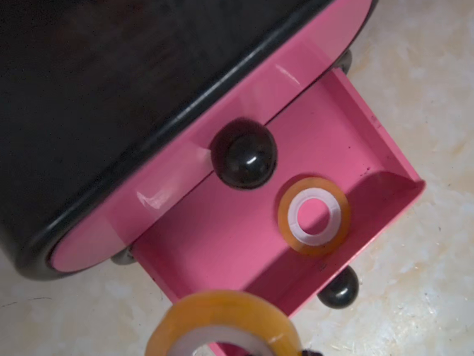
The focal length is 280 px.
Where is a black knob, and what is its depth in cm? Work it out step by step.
Position in the image: (244, 144)
Endpoints: (212, 159), (276, 149)
Span in the image = √((276 − 212)² + (159 − 149)²) = 65 px
Actual span ≈ 2.8 cm
Distance = focal length × actual span / span in the image = 280 × 2.8 / 65 = 12.1 cm
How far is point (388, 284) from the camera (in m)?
0.27
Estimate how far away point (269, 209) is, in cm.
20.4
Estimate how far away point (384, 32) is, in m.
0.29
